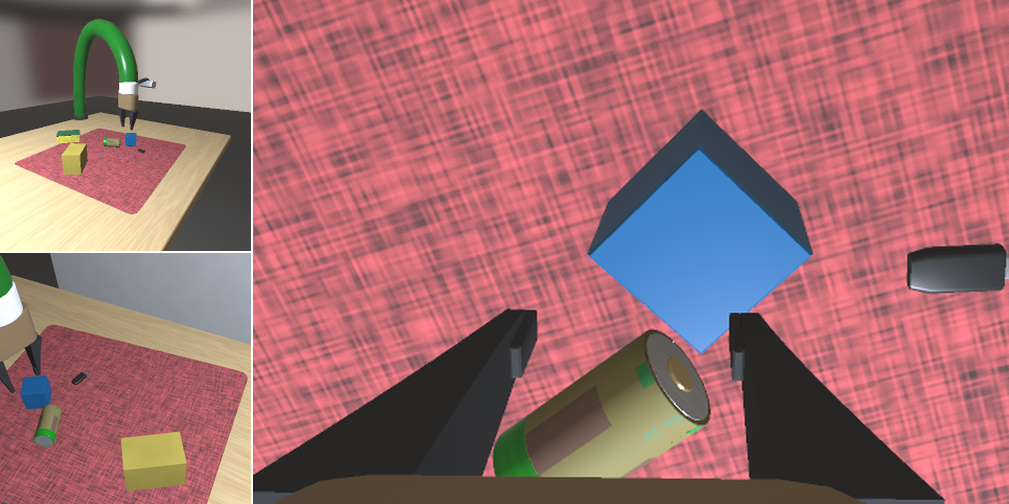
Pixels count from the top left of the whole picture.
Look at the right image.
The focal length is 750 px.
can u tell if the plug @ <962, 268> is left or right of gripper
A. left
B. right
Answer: B.
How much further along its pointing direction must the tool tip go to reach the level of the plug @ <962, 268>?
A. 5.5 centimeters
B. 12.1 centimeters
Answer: A.
